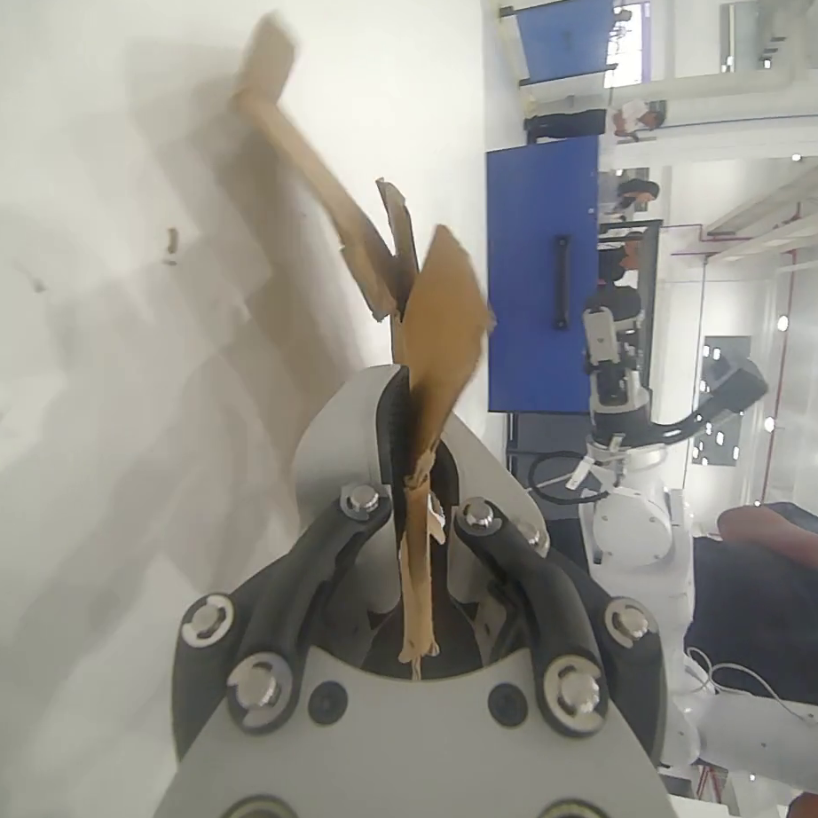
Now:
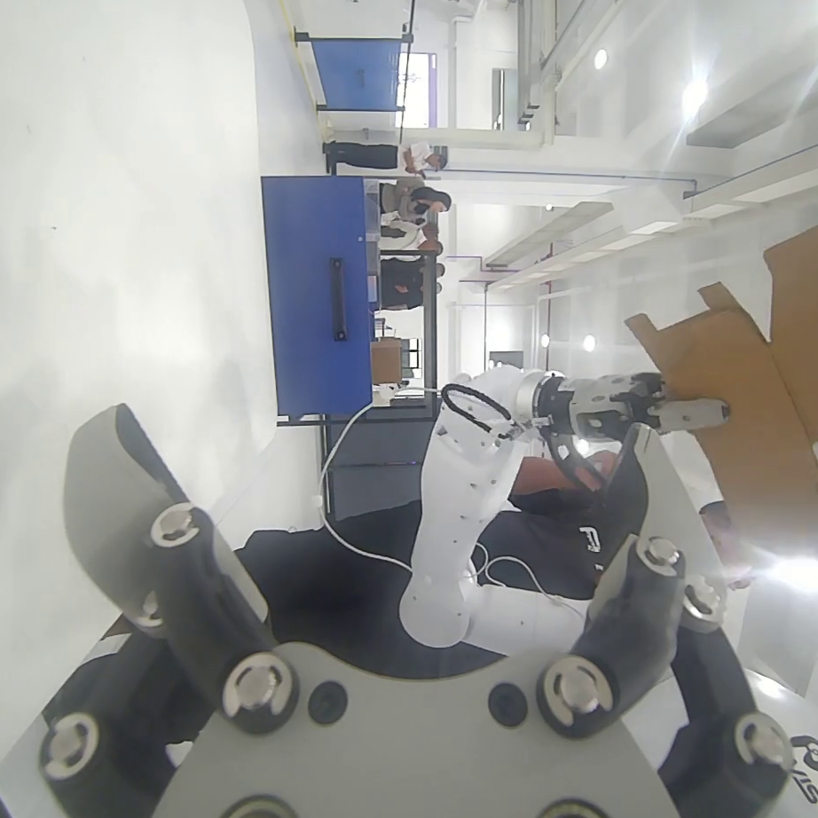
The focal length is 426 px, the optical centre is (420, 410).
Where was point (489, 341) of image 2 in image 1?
[706, 323]
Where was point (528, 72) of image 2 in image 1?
[770, 0]
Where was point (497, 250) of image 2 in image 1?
[723, 215]
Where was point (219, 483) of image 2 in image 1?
hidden
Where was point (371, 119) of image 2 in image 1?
[577, 84]
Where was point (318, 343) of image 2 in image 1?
[535, 333]
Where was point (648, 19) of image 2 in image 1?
out of view
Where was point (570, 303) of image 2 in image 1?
out of view
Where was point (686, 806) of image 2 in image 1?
on the gripper
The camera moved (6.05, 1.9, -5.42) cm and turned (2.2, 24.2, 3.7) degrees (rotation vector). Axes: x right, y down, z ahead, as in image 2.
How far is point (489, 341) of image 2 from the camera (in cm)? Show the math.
Match in image 1: (706, 323)
Lens distortion: small
Corrected for the turn = (706, 323) rotated by (-2.2, -24.2, -3.7) degrees = (487, 342)
Shift in x = 487 − 489 = -2 px, too small to triangulate
Depth ≈ 757.5 cm
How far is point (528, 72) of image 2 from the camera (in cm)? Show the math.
Match in image 1: (770, 0)
Lens distortion: too large to triangulate
Depth ≈ 538.2 cm
